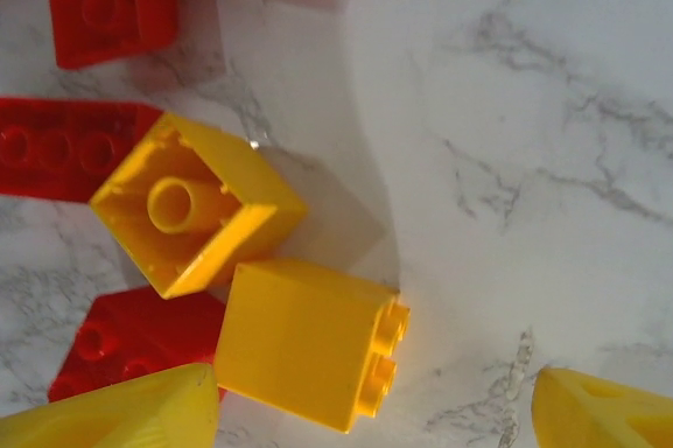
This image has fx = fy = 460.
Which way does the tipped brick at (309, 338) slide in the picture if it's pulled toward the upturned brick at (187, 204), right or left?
Left.
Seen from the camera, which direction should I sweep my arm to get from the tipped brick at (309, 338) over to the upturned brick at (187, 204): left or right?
Left.
